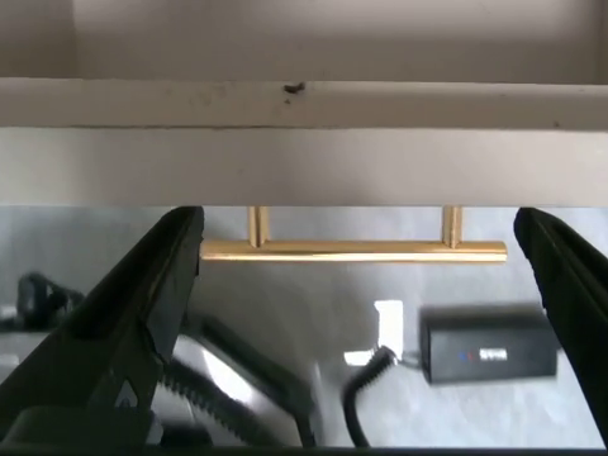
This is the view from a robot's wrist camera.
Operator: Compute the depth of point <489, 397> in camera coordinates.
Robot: Maybe 68.6cm.
